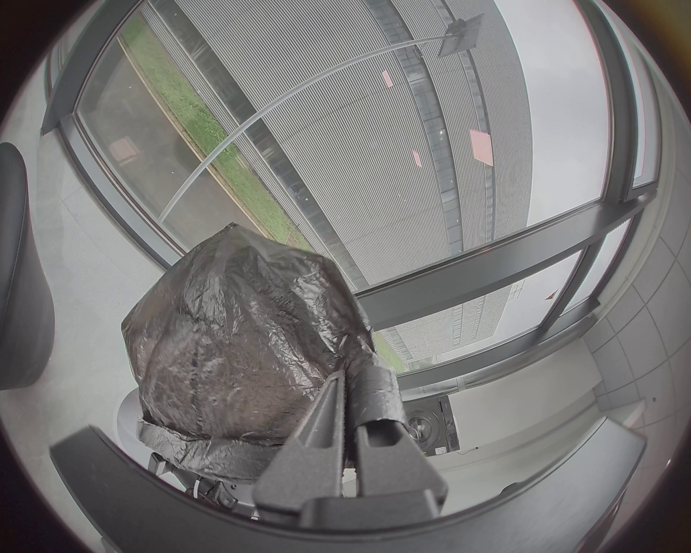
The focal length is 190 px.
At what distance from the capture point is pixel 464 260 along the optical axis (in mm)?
952

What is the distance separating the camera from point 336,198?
0.834 meters

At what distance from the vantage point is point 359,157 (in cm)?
69.9

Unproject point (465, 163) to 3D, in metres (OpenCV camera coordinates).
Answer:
(0.538, -0.516, 0.669)

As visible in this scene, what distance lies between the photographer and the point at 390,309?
948mm

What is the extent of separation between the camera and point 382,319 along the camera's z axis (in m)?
0.932

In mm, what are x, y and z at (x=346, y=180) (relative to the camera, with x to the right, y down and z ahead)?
(6, -432, 775)

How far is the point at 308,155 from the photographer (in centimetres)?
69.9

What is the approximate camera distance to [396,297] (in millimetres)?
958

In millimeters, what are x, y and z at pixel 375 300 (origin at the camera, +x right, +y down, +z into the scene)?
(162, 120, 982)

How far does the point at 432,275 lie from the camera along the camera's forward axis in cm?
96.6

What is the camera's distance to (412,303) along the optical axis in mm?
950
